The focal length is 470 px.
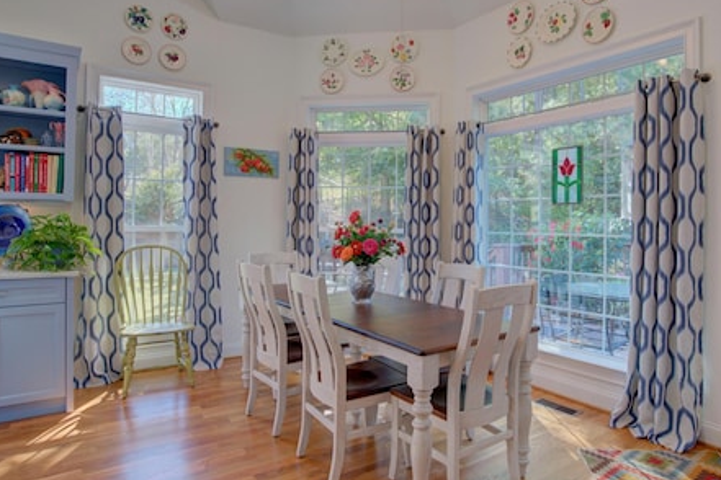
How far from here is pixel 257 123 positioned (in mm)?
4619

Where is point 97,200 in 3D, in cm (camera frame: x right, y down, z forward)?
(-199, -32, 387)

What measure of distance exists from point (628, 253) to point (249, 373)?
2.79 metres

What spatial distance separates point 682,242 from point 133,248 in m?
3.95

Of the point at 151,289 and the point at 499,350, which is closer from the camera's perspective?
the point at 499,350

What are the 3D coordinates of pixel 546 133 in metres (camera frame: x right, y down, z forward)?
(1.48, -0.85, 3.56)

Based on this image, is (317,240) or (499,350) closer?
(499,350)

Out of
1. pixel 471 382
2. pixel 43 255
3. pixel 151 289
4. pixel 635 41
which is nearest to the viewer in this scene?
pixel 471 382

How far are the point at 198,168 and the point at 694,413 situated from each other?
398cm

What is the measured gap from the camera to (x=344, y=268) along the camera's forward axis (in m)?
4.72

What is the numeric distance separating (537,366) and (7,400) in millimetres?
3579

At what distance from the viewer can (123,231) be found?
4046 mm

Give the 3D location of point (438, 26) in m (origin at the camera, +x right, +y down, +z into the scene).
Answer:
(0.74, -2.00, 4.30)

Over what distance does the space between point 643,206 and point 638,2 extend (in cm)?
134

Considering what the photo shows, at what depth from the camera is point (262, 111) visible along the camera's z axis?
4637mm

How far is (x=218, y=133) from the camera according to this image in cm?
443

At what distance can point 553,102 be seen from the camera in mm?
3511

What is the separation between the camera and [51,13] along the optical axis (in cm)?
379

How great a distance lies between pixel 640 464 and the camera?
7.88 ft

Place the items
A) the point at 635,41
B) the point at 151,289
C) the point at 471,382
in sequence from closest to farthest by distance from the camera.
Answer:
the point at 471,382 < the point at 635,41 < the point at 151,289

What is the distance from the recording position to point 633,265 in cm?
276

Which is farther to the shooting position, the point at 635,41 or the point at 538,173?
the point at 538,173

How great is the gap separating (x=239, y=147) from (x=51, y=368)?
2238mm
